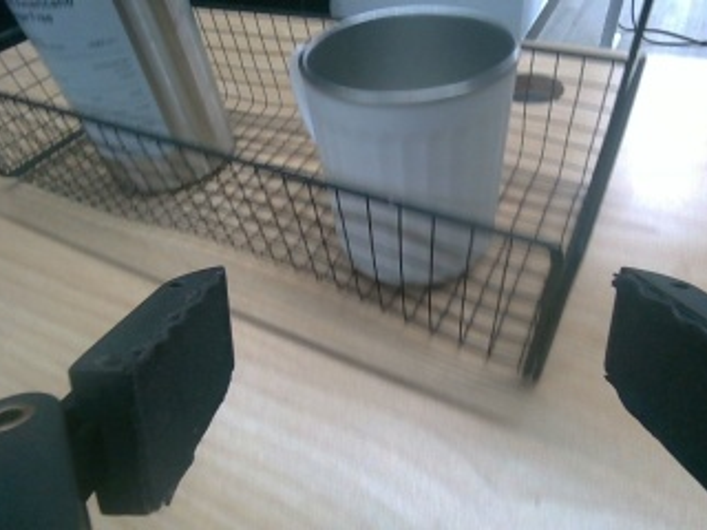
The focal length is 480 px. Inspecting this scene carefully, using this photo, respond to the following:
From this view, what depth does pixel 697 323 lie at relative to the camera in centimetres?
7.0

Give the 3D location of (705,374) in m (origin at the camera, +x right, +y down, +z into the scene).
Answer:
(0.052, 0.016, 0.068)

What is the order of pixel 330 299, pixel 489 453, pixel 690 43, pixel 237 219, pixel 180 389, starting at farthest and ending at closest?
pixel 690 43 → pixel 237 219 → pixel 330 299 → pixel 489 453 → pixel 180 389

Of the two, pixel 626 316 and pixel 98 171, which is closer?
pixel 626 316

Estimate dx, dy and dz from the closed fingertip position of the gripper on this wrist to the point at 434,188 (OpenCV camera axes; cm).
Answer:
(1.9, -3.7, 8.3)

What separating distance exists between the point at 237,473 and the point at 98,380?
5.56 inches

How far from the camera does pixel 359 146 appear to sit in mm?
186

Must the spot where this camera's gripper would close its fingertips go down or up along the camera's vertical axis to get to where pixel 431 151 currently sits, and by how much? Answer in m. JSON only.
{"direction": "up", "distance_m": 0.050}

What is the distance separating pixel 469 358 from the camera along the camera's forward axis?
20.8 centimetres

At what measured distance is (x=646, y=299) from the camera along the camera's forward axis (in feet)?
0.263

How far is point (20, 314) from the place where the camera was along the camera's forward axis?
0.850 feet

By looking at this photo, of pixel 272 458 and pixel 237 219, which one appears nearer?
pixel 272 458

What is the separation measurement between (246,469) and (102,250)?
16.9 centimetres

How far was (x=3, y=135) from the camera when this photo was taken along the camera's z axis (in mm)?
394

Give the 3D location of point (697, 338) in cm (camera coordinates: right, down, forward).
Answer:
(5.2, 1.1, 6.9)

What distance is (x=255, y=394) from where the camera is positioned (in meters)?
0.210

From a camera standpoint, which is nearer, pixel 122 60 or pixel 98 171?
pixel 122 60

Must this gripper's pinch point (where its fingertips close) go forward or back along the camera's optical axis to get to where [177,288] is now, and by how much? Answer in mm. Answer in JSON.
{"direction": "back", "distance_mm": 25}

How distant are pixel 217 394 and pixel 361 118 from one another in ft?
0.391

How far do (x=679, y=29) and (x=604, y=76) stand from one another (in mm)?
1912

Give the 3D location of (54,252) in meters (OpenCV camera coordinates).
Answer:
(-0.176, -0.007, 0.291)

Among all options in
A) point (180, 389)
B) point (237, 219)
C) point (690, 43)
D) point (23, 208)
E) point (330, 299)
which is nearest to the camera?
point (180, 389)

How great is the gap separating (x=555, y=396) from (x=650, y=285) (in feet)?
0.408

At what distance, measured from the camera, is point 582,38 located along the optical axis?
1767 mm

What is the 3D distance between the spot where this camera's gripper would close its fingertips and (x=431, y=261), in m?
0.108

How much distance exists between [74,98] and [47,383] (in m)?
0.155

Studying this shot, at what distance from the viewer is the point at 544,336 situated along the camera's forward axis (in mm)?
182
